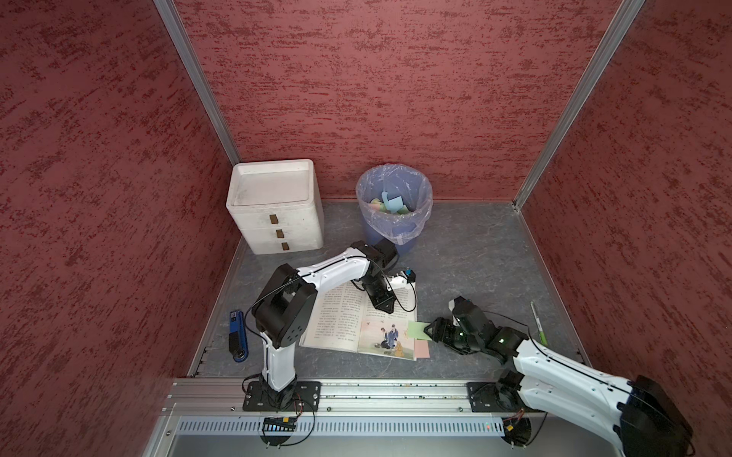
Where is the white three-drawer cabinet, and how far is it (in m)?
(277, 204), 0.879 m
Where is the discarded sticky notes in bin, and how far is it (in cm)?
(394, 204), 103.1 cm
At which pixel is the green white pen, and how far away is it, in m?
(541, 333), 0.864 m
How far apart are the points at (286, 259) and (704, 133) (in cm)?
115.3
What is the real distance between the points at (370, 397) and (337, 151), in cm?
83.1
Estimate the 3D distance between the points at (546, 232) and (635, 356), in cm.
48.5
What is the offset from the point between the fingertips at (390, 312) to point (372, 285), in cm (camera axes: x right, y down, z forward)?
-5.4, -10.5, -9.5
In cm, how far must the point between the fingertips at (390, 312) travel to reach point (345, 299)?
15.5
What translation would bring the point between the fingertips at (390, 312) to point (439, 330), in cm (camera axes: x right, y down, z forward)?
12.8, 2.1, -8.6
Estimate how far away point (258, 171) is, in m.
0.973
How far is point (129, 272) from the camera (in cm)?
63.2
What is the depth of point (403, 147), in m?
1.050
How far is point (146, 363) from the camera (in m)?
0.678
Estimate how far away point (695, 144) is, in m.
0.583
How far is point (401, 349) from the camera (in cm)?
82.2
